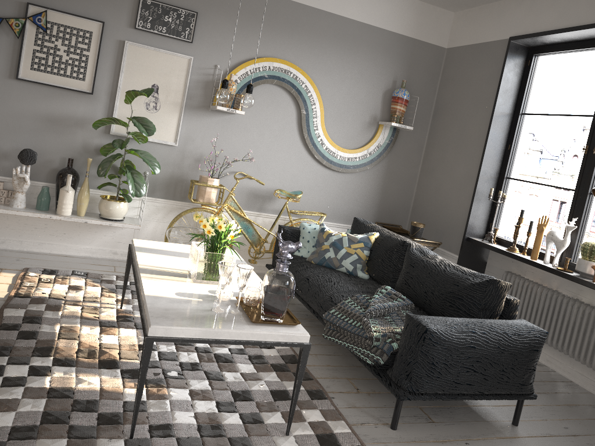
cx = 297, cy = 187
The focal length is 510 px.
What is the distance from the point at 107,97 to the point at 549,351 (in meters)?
4.18

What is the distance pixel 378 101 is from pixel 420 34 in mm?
830

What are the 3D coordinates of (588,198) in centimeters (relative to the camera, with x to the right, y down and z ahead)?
(220, 8, 388)

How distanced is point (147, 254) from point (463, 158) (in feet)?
10.4

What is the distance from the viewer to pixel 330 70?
5048mm

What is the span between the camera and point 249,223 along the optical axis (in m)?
4.79

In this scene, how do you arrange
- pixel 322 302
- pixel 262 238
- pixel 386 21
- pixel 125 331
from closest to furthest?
1. pixel 125 331
2. pixel 322 302
3. pixel 262 238
4. pixel 386 21

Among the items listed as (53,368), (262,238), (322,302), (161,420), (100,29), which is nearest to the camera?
(161,420)

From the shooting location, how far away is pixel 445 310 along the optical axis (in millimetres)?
3140

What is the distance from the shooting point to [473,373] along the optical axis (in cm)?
265

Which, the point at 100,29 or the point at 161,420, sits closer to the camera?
the point at 161,420

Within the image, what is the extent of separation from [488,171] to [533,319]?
4.40 ft

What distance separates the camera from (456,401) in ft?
10.2

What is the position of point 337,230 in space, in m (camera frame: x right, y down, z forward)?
(0.41, 0.45, 5.34)

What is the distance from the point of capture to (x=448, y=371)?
8.50 ft

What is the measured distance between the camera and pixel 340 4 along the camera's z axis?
16.3 feet

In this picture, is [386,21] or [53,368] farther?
[386,21]

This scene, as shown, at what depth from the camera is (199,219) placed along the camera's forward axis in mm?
2746

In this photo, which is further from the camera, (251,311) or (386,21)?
(386,21)

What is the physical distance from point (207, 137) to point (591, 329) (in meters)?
3.46

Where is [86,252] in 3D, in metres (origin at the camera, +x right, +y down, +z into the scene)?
(-1.84, 0.57, 4.50)

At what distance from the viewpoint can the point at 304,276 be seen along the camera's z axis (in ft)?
12.8

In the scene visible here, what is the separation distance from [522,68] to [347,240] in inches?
89.9
